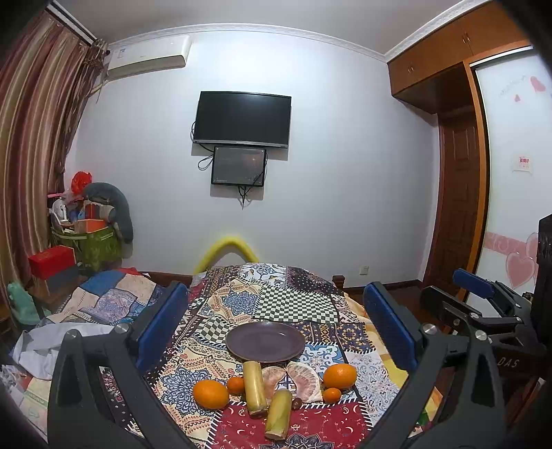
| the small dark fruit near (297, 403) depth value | 267 mm |
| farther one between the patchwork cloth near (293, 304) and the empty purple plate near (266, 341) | The patchwork cloth |
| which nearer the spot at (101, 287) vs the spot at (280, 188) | The spot at (101, 287) |
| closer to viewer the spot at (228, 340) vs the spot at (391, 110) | The spot at (228, 340) |
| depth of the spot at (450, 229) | 1636 mm |
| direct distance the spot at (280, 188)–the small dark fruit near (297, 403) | 1498 mm |
